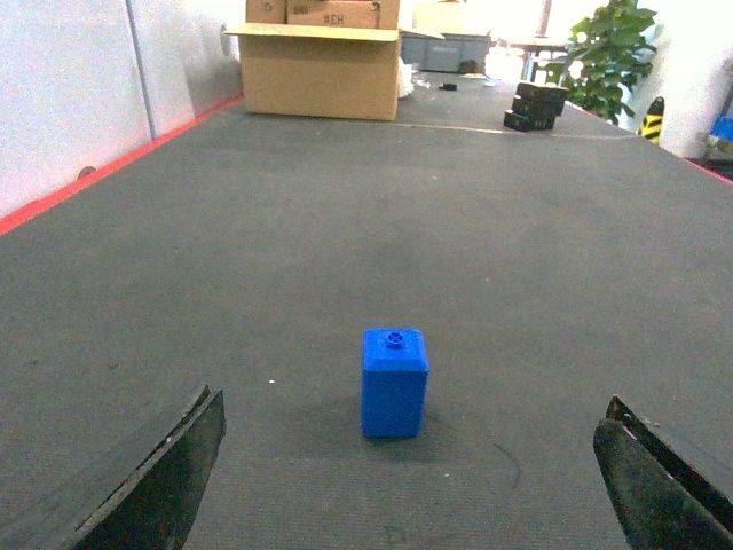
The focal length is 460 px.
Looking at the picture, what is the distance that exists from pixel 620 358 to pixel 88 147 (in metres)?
0.948

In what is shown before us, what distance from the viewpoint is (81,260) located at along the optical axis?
571mm

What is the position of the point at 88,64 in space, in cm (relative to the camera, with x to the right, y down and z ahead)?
(-53.4, -41.2, 85.2)

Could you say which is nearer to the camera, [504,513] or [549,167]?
[504,513]

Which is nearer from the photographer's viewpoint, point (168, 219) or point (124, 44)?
point (168, 219)

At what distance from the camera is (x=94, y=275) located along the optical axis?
541 mm

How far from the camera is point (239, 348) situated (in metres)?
0.434

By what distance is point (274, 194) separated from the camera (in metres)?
0.808

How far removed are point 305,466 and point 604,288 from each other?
0.429 m

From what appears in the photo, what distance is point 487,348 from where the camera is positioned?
449 mm

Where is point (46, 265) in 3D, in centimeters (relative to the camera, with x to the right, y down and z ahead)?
(-40.2, -2.5, 55.9)

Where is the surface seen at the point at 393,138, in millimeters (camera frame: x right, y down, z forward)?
(46, -386, 1203)

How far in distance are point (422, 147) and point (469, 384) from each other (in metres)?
0.857

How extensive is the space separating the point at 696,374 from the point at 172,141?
110.0 centimetres

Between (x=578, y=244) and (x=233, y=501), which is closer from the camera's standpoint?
(x=233, y=501)

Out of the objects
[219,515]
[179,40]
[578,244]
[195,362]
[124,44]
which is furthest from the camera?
[179,40]

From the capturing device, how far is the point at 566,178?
3.203 ft

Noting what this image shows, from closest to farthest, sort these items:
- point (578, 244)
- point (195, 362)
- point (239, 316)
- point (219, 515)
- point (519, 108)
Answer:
point (219, 515) < point (195, 362) < point (239, 316) < point (578, 244) < point (519, 108)

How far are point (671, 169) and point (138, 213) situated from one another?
1132 millimetres

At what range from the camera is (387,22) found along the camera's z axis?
127.6cm

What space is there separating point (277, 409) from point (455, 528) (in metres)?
0.161

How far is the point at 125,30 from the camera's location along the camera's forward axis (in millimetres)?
955

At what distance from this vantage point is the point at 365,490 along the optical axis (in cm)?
31.0
